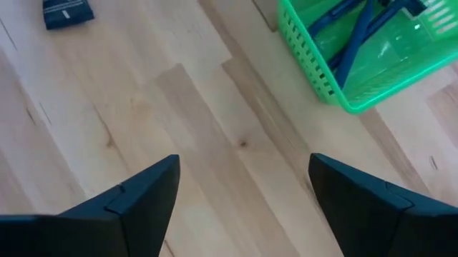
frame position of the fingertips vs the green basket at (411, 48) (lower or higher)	lower
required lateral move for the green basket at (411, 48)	right
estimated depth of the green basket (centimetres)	21.7
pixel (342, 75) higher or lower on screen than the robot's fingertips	higher
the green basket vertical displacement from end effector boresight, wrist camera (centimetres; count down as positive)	-5.0
